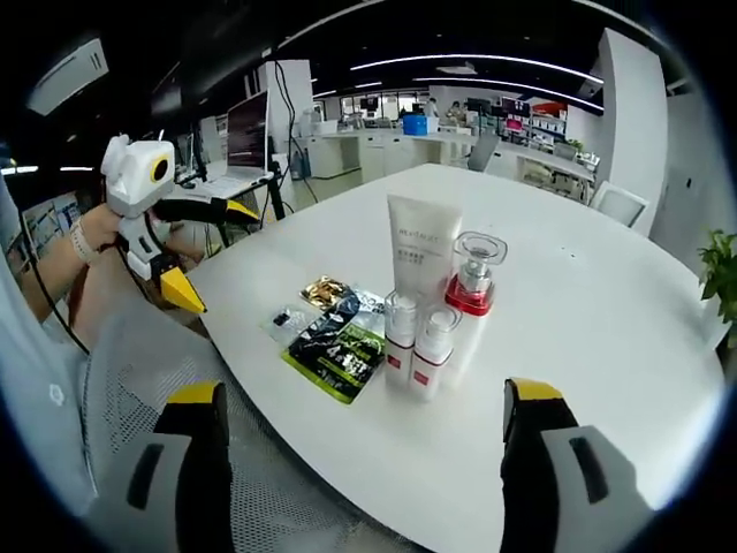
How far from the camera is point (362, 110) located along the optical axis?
464.6cm

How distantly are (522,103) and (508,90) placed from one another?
986 millimetres

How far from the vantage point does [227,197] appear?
497mm

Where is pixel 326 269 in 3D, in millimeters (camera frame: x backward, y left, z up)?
(-431, 70, 14)

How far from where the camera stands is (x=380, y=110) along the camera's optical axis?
4571 mm

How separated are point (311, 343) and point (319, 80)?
636.9 cm

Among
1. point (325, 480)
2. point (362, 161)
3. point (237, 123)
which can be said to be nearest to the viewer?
point (325, 480)

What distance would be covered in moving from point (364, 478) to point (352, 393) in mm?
96

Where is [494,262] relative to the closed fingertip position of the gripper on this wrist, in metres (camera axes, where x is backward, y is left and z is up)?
(-0.014, -0.072, 0.065)

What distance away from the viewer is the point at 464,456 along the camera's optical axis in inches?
6.66

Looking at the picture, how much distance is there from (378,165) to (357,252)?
2688mm

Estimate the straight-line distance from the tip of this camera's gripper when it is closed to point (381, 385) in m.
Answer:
0.135

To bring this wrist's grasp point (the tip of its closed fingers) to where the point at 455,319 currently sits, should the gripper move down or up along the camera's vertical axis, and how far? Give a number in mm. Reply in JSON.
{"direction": "up", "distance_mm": 25}

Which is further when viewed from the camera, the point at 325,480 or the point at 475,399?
the point at 475,399

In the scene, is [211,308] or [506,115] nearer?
[211,308]

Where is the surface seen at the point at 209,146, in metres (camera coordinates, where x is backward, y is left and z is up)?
(-3.546, 3.089, 2.558)

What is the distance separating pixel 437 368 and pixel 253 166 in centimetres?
66.9

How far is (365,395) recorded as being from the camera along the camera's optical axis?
0.780 ft

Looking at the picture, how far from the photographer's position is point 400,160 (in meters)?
2.562

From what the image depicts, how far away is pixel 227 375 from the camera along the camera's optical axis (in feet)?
0.880

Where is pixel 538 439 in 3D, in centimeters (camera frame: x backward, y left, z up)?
(-5.0, -5.6, -5.3)

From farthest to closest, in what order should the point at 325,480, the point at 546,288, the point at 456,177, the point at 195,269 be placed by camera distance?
1. the point at 456,177
2. the point at 195,269
3. the point at 546,288
4. the point at 325,480

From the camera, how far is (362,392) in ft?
0.791

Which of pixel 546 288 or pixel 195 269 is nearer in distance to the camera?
pixel 546 288

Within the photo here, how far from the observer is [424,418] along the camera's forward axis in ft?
0.688

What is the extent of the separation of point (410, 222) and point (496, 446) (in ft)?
0.750

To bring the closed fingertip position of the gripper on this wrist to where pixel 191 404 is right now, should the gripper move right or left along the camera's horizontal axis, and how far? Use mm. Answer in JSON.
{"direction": "left", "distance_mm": 81}
